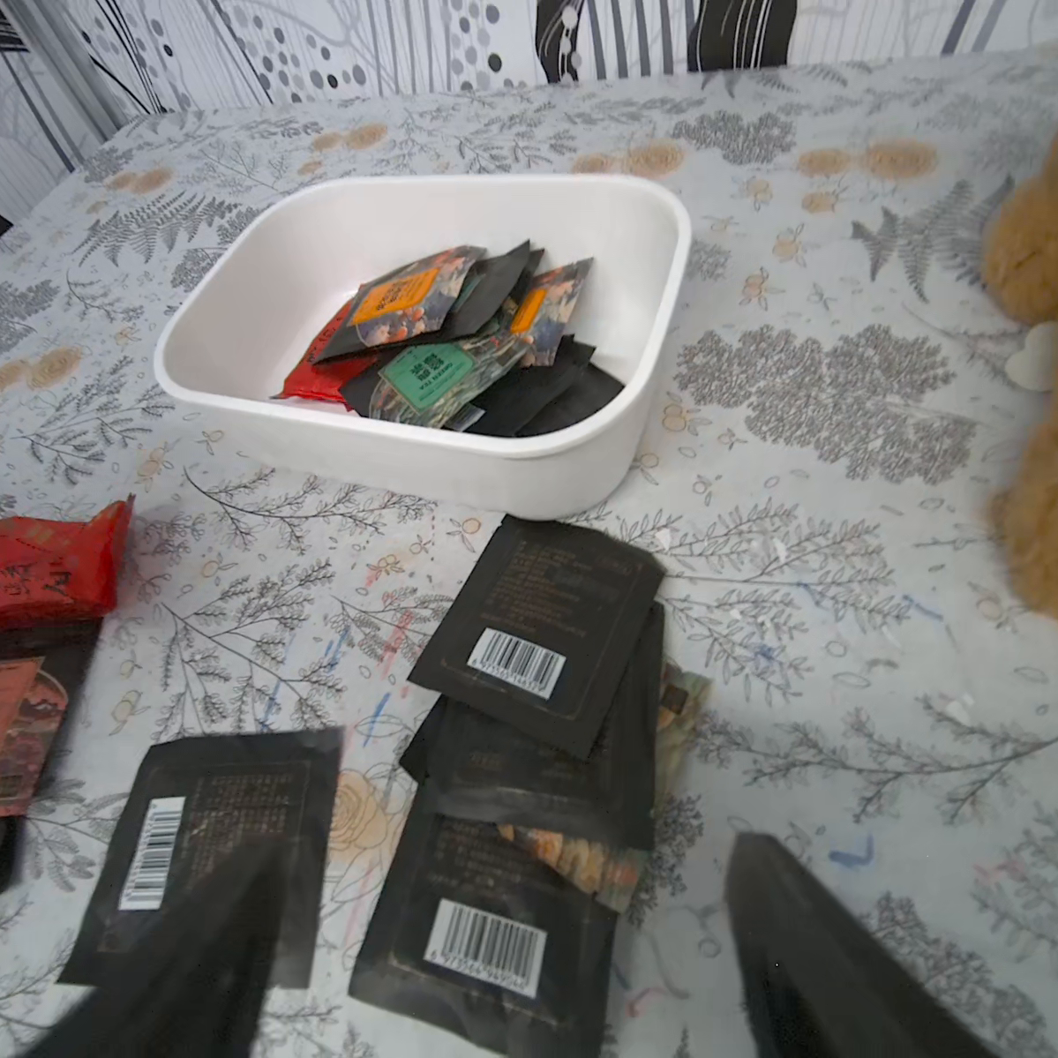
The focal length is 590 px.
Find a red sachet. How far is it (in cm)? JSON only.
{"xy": [35, 570], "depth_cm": 28.4}
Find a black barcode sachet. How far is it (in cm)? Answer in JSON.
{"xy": [512, 658], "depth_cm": 22.6}
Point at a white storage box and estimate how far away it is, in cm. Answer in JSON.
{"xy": [348, 228], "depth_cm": 35.6}
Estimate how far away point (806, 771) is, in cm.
20.0
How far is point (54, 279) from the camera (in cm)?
49.6
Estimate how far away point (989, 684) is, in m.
0.202
